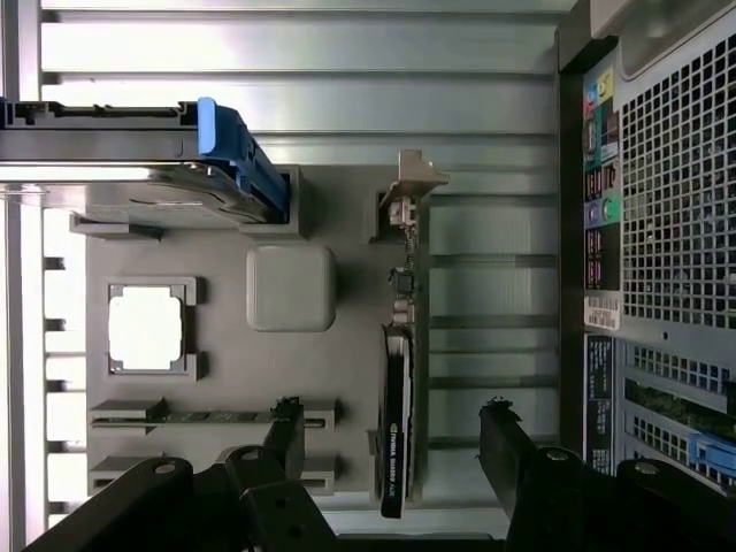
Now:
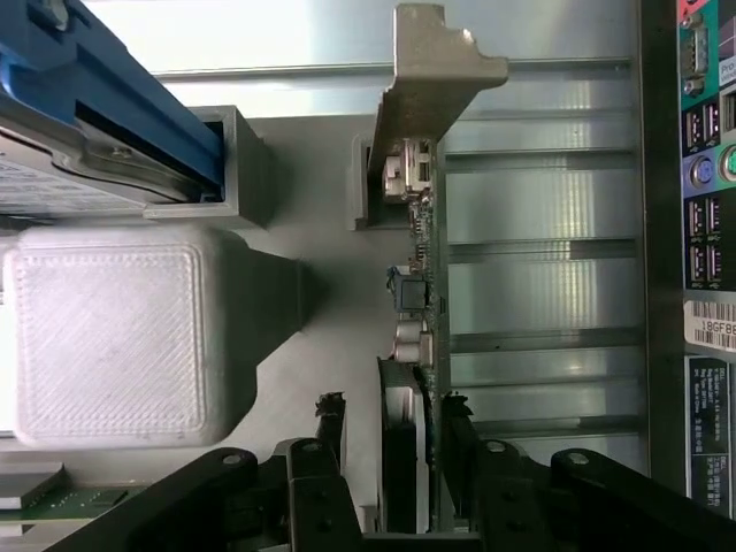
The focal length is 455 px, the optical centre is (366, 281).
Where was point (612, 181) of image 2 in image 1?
[542, 215]
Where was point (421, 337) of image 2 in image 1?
[408, 307]
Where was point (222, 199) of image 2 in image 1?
[286, 221]
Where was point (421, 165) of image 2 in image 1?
[411, 211]
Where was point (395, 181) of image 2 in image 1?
[396, 216]
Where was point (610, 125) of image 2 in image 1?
[542, 177]
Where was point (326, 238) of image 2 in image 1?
[348, 248]
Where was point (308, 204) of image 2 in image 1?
[337, 224]
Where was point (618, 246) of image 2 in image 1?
[545, 259]
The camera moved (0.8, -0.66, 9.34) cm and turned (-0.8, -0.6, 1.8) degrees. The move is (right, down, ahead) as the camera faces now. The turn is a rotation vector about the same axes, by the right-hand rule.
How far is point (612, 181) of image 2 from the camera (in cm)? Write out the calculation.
Match in image 1: (542, 215)
Lens distortion: small
Corrected for the turn = (542, 215) rotated by (0.8, 0.6, -1.8) degrees = (546, 203)
Parallax in x = 546 - 612 = -66 px
Pixels from centre = 546 - 366 = 180 px
Depth = (focal length * move right - pixels from centre * move ahead) / parallax = (455 * 0.8 - 180 * 9.34) / (-66) = (364 - 1681.2) / (-66) = -1317.2 / (-66) = 20.0 cm
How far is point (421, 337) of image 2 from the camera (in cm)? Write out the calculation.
Match in image 1: (408, 307)
Lens distortion: small
Corrected for the turn = (408, 307) rotated by (0.8, 0.6, -1.8) degrees = (413, 299)
Parallax in y = 299 - 337 = -38 px
Pixels from centre = 299 - 281 = 18 px
Depth = (focal length * move down - pixels from centre * move ahead) / parallax = (455 * (-0.66) - 18 * 9.34) / (-38) = (-300.3 - 168.12) / (-38) = -468.42 / (-38) = 12.3 cm
